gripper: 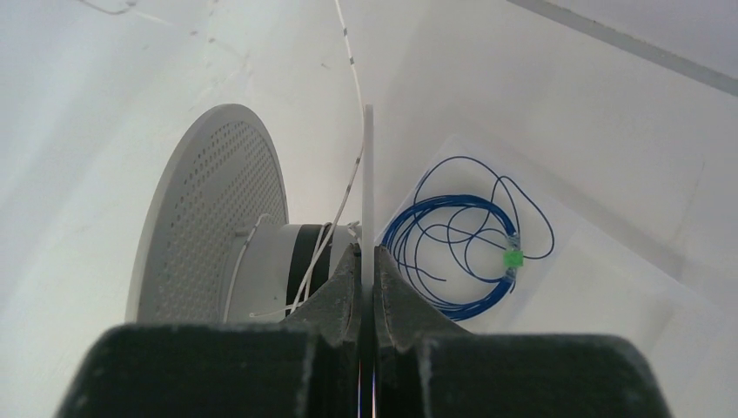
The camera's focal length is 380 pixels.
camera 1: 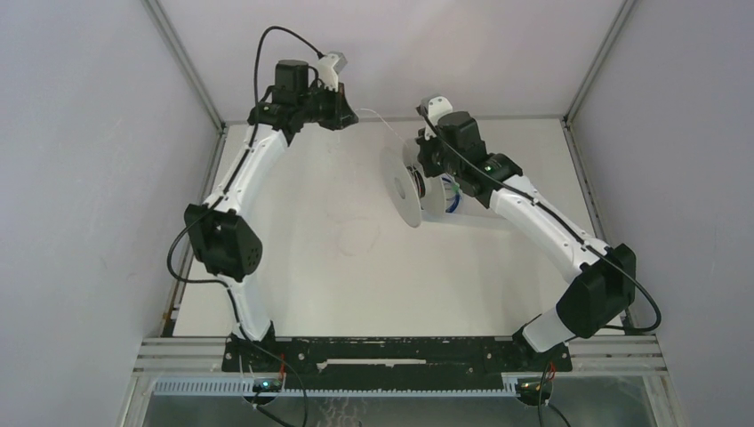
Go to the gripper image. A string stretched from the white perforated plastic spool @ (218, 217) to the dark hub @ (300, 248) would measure 3.7cm.
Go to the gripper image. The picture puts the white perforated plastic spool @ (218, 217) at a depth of 15.0cm.
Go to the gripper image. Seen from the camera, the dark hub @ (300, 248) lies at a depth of 16.7cm.
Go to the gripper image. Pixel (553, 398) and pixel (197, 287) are 13.3cm apart.
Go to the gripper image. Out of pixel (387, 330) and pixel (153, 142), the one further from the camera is pixel (153, 142).
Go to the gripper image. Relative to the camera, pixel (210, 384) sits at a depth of 3.0cm.
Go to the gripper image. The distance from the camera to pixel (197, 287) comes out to 13.6cm.
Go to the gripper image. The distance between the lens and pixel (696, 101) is 42.2cm.
